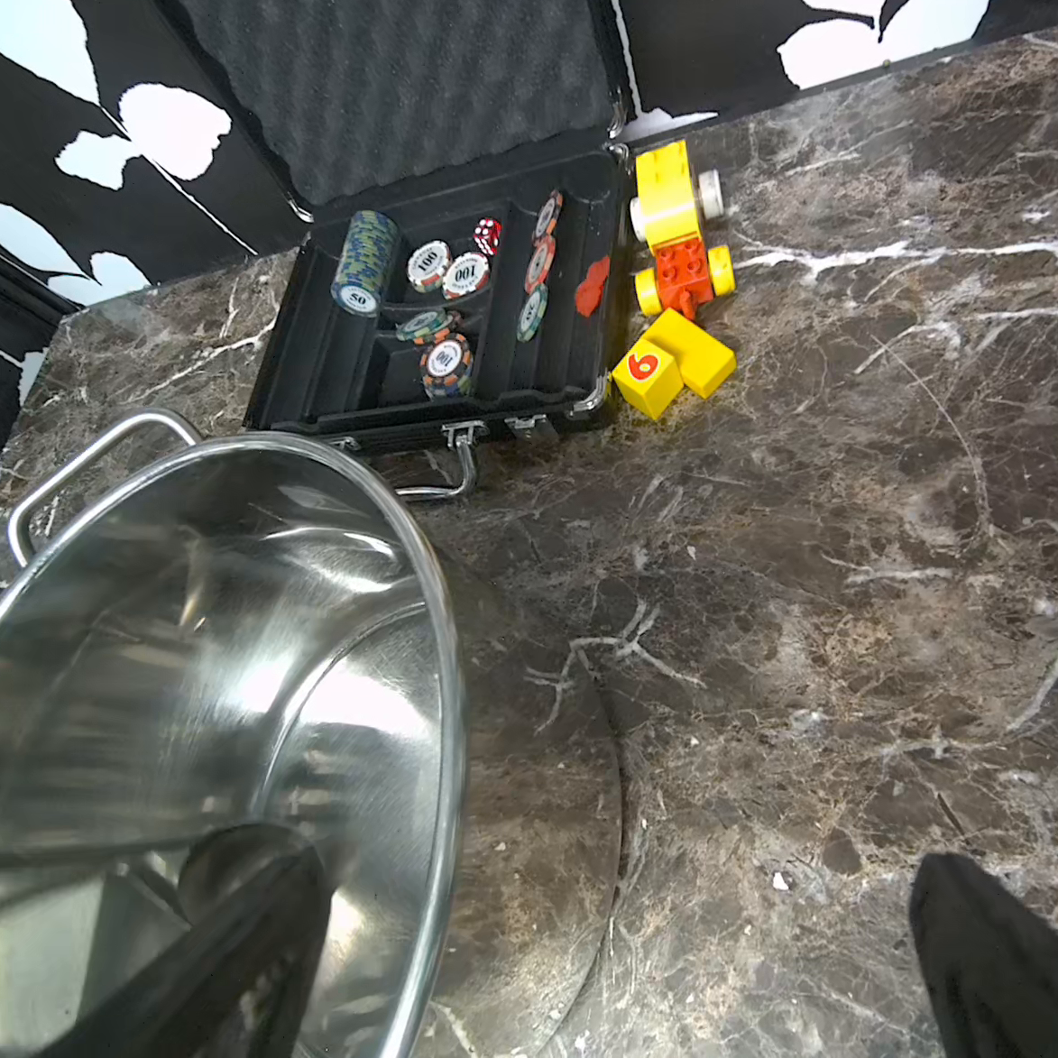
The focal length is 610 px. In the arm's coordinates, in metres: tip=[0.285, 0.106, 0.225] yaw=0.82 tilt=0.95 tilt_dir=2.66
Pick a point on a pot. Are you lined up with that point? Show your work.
Pot: at (237, 654)
Where the gripper would land if lowered straight down: (774, 851)
Error right in the picture ≈ -0.269 m
Error up in the picture ≈ 0.086 m
Picture right, in the arm's axes = (cos(yaw), sin(yaw)) = (cos(0.82), sin(0.82)) = (0.682, 0.731)
Picture up, in the arm's axes = (-sin(yaw), cos(yaw)) = (-0.731, 0.682)
Move = error right * picture right + error up * picture up = -0.269 * (0.682, 0.731) + 0.086 * (-0.731, 0.682) = (-0.246, -0.138) m
New position = tip + move = (0.285, 0.106) + (-0.246, -0.138) = (0.039, -0.032) m
Distance to move = sqrt((-0.246)^2 + (-0.138)^2) = 0.282 m
Lined up (within 0.02 m)? 0.282 >= 0.02, so no
